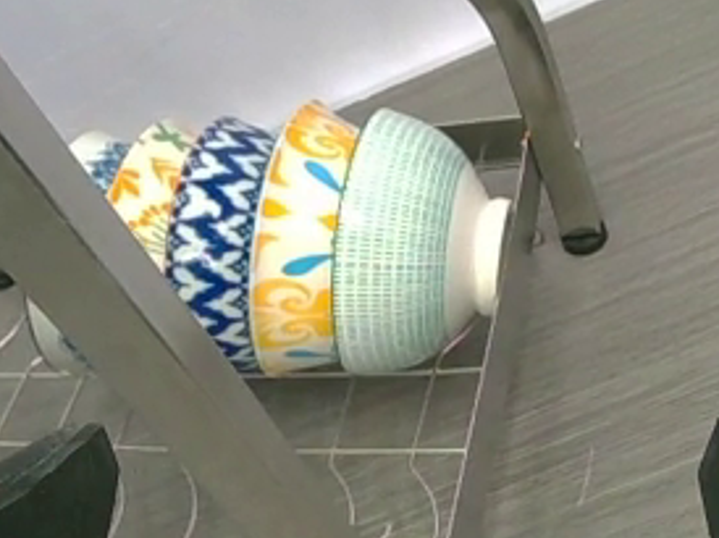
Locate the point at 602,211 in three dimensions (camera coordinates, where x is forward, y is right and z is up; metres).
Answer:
(0.522, 0.124, 0.029)

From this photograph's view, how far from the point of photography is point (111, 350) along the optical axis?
0.585 feet

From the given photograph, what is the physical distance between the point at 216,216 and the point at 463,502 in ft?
0.519

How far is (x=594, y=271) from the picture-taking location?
1.633 ft

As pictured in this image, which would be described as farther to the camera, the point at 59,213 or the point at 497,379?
the point at 497,379

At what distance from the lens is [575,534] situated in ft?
1.352

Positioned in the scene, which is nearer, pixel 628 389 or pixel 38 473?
pixel 38 473

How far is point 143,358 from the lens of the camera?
7.08 inches

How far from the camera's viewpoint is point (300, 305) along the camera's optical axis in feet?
1.330

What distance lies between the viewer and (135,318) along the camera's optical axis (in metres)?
0.172

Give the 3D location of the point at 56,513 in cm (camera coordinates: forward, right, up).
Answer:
(12.9, -3.8, -3.1)

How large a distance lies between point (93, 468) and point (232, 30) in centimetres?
53.7

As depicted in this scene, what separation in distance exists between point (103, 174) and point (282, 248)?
4.07 inches

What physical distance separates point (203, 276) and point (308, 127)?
0.074 m

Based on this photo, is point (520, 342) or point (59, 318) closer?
point (59, 318)

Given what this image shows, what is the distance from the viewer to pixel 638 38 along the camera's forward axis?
59.9cm

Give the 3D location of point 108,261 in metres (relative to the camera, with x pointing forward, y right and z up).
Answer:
(0.164, -0.039, 0.001)

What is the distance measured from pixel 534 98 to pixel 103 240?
0.310m

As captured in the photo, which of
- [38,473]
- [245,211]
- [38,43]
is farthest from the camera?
[38,43]

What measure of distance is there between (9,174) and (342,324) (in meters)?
0.256

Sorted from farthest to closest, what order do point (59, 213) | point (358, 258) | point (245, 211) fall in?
1. point (245, 211)
2. point (358, 258)
3. point (59, 213)

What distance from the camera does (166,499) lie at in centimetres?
50.6

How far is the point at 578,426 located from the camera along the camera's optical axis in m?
0.445
